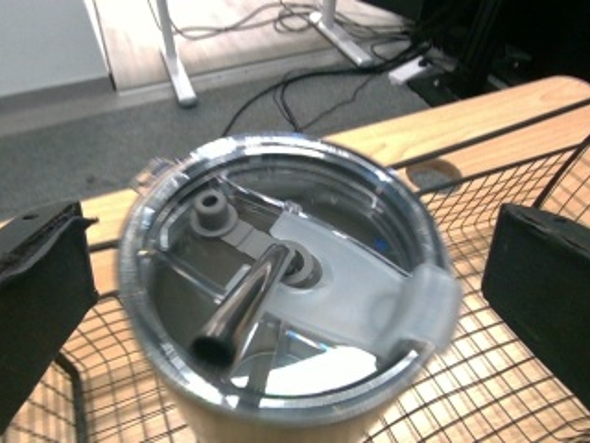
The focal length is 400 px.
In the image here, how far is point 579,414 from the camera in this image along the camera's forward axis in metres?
0.24

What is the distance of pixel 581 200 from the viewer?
1.146 ft

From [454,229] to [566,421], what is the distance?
14.0cm

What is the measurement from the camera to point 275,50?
5.718 ft

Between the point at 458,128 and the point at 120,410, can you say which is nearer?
the point at 120,410

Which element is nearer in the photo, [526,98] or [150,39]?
[526,98]

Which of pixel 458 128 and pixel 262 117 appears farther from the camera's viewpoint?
pixel 262 117

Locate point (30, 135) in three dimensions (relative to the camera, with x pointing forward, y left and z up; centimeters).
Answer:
(133.5, 93.7, 30.4)

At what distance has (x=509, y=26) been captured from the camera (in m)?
1.42

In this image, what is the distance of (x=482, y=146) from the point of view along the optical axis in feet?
1.28

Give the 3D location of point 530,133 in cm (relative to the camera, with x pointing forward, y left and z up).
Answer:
(40.6, -22.6, 8.5)

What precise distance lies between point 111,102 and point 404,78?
1.13 metres

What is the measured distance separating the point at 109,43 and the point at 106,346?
185.7 cm

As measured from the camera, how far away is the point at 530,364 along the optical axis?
10.03 inches

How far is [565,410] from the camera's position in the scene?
0.784ft

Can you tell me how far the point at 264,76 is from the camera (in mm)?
1601

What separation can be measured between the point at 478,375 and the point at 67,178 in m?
1.29
